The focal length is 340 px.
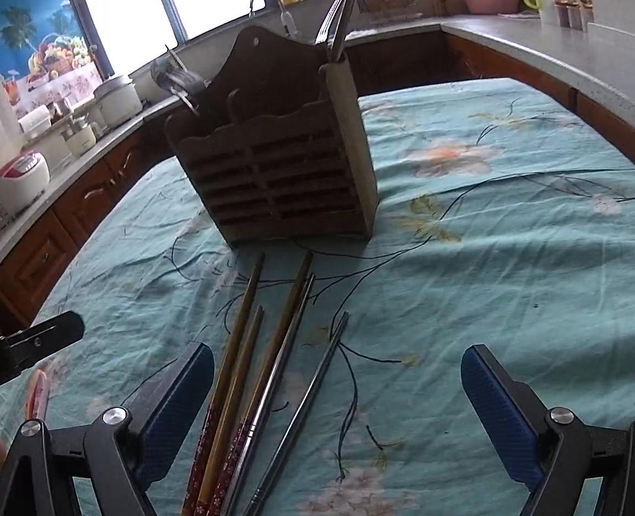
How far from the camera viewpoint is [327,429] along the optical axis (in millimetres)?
162

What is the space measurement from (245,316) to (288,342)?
4.7 cm

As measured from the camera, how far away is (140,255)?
0.369 metres

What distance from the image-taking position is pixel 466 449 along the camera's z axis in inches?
5.07

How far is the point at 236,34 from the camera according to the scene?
160.4cm

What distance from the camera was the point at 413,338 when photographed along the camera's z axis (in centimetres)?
18.8

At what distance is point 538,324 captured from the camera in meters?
0.161

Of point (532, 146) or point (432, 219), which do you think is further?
point (532, 146)

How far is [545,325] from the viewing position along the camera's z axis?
0.158 metres

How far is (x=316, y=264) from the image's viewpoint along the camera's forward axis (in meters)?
0.265

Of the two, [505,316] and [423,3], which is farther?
[423,3]

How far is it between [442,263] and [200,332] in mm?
186

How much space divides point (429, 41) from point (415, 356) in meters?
1.302

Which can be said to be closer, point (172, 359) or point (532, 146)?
point (172, 359)

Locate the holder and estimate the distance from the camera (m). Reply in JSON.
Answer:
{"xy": [274, 162], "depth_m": 0.242}

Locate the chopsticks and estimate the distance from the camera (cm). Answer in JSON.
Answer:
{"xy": [235, 390], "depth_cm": 19.5}

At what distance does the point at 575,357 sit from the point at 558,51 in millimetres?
584

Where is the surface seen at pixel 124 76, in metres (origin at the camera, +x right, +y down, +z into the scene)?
(-1.182, -1.081, 1.568)

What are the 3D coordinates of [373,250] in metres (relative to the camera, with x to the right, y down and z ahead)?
(0.043, -0.006, 0.255)
